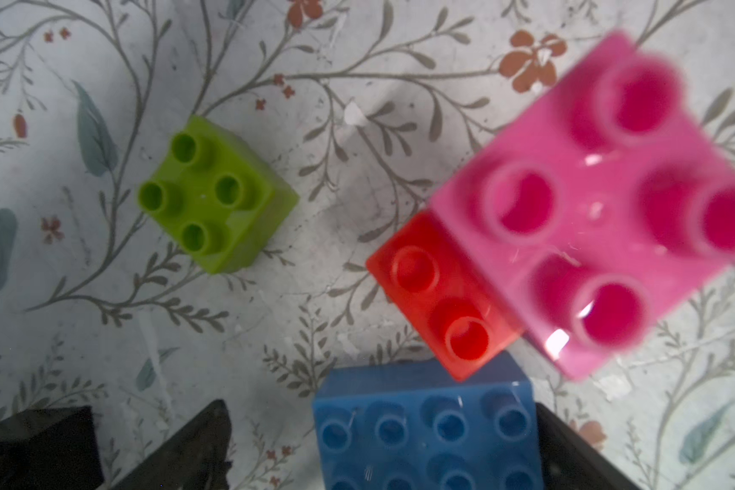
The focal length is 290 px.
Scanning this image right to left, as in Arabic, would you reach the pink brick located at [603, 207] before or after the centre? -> before
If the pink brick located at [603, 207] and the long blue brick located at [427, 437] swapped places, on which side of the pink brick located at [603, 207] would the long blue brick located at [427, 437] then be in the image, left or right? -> right
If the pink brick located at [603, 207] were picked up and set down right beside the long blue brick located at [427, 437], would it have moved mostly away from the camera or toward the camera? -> away from the camera
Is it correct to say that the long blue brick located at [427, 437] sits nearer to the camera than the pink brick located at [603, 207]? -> no
